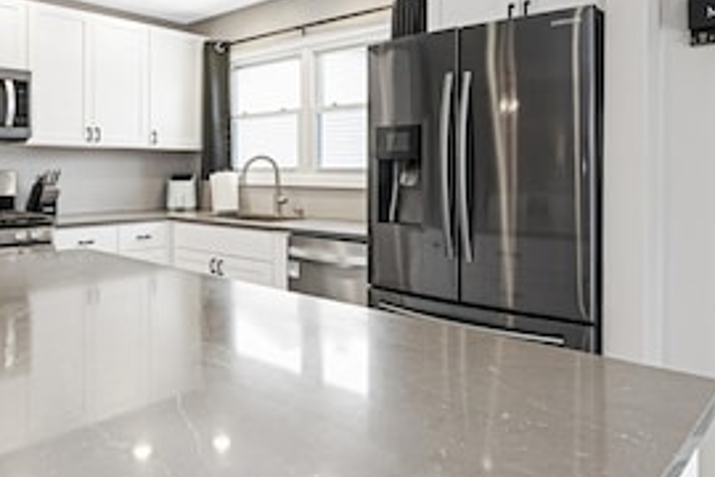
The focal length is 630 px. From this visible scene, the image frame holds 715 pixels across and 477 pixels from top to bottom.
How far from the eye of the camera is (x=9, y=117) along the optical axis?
3.48 meters

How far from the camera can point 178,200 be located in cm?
477

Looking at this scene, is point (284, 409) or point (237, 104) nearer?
point (284, 409)

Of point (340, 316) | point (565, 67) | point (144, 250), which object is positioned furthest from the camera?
point (144, 250)

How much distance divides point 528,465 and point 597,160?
1797 mm

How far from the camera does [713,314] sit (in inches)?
97.3

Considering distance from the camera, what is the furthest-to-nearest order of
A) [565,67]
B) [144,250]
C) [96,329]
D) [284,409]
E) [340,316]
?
[144,250], [565,67], [340,316], [96,329], [284,409]

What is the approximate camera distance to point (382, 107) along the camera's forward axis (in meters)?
3.01

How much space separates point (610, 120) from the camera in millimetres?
2432

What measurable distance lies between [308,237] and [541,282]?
1.37 m

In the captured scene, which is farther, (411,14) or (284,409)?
(411,14)

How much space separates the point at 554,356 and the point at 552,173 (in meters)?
1.29

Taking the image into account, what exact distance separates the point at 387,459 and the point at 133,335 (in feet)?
2.17

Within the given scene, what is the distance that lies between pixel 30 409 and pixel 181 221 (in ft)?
11.4

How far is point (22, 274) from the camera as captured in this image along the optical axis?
183cm

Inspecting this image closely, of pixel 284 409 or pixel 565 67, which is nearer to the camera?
pixel 284 409

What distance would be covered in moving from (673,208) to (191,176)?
3.58m

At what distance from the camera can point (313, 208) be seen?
171 inches

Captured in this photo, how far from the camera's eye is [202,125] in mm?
4792

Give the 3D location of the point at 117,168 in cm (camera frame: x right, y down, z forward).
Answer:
(-189, -56, 464)

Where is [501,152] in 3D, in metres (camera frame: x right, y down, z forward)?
(0.53, -0.36, 2.61)

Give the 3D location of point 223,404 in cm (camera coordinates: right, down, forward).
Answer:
(-21, 24, 95)

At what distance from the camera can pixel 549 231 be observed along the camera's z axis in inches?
99.4
